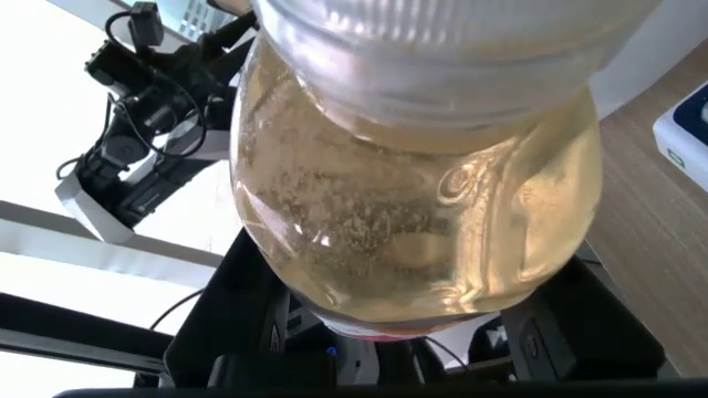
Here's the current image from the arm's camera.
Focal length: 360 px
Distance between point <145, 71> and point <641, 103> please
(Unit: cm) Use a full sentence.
Point <145, 71> and point <641, 103> are 51.9 cm apart.

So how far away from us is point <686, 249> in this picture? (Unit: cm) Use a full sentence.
From the viewpoint of this photo, point <686, 249> is 27.8 cm away.

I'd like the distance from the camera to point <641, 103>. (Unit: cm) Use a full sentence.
In this image, the depth of point <641, 103> is roughly 34.5 cm.

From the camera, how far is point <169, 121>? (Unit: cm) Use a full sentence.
In camera coordinates, point <169, 121> has a depth of 42.7 cm.

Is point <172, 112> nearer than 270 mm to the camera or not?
Nope

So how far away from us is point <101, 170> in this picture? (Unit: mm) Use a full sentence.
Point <101, 170> has a depth from the camera of 450 mm.

